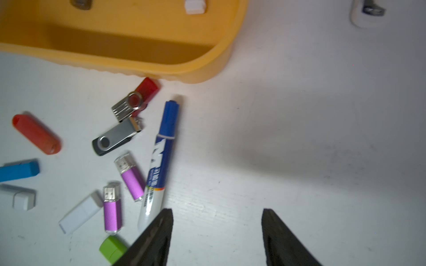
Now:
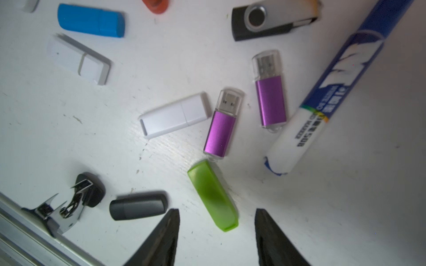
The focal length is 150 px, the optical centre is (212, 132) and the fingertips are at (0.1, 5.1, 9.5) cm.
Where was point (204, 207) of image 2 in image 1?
out of view
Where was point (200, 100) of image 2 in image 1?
[91, 198]
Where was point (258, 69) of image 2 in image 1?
[119, 168]
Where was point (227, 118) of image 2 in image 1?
[113, 203]
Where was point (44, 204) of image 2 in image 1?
out of view
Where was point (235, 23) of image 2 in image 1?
[95, 149]
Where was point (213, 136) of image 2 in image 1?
[108, 218]
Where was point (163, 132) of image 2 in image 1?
[76, 227]
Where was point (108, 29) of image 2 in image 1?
[26, 173]
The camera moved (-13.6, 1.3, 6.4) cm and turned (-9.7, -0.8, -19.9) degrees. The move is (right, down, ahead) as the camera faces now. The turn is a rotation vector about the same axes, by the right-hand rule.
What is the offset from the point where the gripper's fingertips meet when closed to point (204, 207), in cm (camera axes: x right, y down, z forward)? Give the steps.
Same point in image 1: out of view, so can't triangulate
Depth by eye ~ 13.4 cm
Right of the camera ~ -0.7 cm
Down from the camera ~ 6.3 cm
Offset = (right, down, depth) - fingertips = (-0.7, 6.3, 13.4) - (0.1, 5.1, 9.5) = (-0.8, 1.2, 3.9) cm
Would the fingertips close on that exact spot? no
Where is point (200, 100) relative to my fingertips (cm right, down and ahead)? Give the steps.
Same point in image 1: (91, 198)
Lens distortion: small
Without the rotation = (91, 198) rotated by (9.7, 0.8, 19.9) degrees = (88, 128)
Disparity in x = 88 - 200 = -112 px
Pixels from centre = 88 - 212 = -124 px
Depth = (focal length * move right - pixels from centre * move ahead) / disparity = (150 * (-13.6) - (-124) * 6.4) / (-112) = (-2040 - (-793.6)) / (-112) = -1246.4 / (-112) = 11.1 cm
Right of the camera ~ -0.9 cm
Down from the camera ~ -2.2 cm
Offset = (right, down, depth) - fingertips = (-0.9, -2.2, 11.1) - (0.1, 5.1, 9.5) = (-1.0, -7.3, 1.6) cm
Would the fingertips close on that exact spot? no
